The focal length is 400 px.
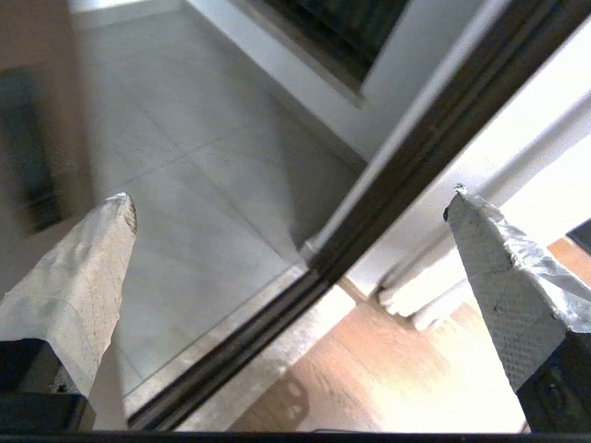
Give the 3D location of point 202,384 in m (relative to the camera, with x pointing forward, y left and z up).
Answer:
(1.068, 0.256, -0.450)

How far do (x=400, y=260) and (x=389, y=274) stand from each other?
10.7cm

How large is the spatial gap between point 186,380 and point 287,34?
1.381m

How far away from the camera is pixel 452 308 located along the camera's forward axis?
4.104ft

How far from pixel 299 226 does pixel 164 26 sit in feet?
3.942

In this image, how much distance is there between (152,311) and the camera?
114.3 cm

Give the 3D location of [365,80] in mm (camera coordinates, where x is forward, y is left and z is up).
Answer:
(1547, -259, 535)

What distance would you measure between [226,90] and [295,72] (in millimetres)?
311

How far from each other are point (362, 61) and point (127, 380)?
142.4 cm

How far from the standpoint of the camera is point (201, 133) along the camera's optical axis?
158.5 centimetres

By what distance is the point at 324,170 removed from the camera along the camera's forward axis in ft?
5.597

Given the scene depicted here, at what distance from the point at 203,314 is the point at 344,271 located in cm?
46.7

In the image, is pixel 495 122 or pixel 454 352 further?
pixel 454 352

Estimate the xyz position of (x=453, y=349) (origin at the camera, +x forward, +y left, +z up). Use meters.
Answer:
(1.413, -0.537, -0.442)

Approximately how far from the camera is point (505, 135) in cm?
82.8

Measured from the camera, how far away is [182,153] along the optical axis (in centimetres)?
149.9

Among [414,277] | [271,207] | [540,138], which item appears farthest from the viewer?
[271,207]

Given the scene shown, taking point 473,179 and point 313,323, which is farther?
point 313,323

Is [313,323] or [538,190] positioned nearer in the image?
[538,190]

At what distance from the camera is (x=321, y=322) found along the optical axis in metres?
1.284

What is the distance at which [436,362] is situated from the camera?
1.363 m

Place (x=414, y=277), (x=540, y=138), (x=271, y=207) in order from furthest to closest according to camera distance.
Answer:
(x=271, y=207) > (x=414, y=277) > (x=540, y=138)

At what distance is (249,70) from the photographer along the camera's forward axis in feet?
6.149
